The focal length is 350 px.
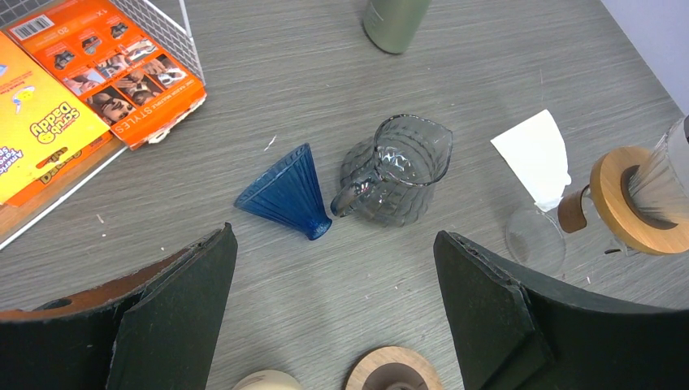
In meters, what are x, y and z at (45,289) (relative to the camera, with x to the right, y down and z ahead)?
(-0.268, 0.084, 0.311)

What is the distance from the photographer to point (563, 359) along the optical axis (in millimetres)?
65

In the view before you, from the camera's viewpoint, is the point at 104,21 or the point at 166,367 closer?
the point at 166,367

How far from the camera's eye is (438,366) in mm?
357

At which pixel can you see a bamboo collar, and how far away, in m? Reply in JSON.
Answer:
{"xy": [626, 200], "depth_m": 0.296}

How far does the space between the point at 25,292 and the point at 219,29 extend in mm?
354

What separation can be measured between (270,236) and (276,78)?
0.671 feet

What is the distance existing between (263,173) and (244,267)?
103 millimetres

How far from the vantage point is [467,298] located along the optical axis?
113 millimetres

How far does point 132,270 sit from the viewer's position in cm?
33.0

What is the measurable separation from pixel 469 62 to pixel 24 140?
535mm

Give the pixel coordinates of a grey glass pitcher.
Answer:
(399, 170)

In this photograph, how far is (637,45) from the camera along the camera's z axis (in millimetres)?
632

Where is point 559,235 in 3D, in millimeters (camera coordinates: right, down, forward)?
(274, 50, 445)

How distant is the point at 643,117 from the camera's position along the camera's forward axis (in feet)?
1.841

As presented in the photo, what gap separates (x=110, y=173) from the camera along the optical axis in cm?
35.8

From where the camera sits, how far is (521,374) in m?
0.081

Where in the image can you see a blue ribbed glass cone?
(284,192)

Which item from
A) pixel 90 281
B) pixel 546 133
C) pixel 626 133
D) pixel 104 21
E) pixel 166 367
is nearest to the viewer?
pixel 166 367

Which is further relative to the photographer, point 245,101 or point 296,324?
point 245,101
